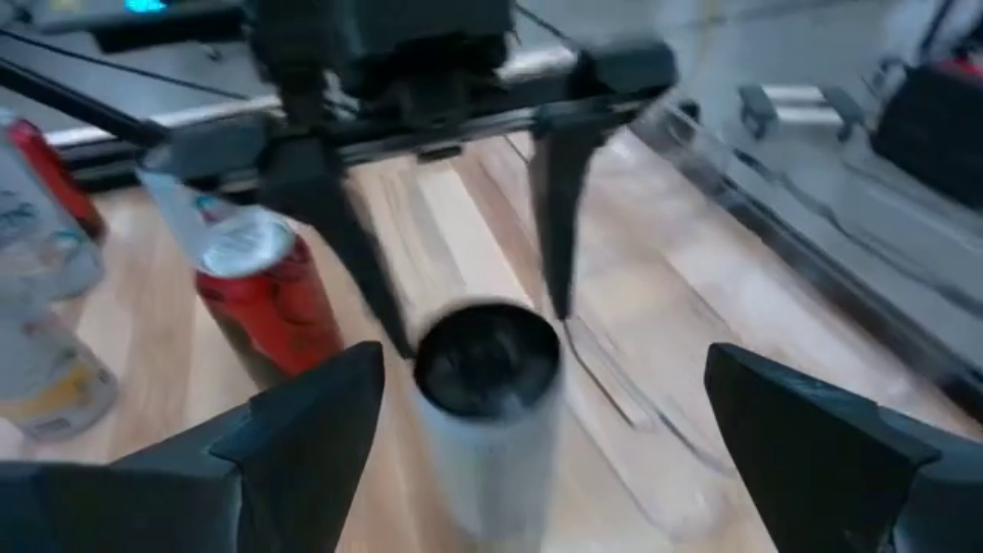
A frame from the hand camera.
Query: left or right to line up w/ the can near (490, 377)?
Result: left
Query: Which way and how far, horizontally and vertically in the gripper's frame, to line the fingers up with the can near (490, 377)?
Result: left by 0.015 m, then down by 0.041 m
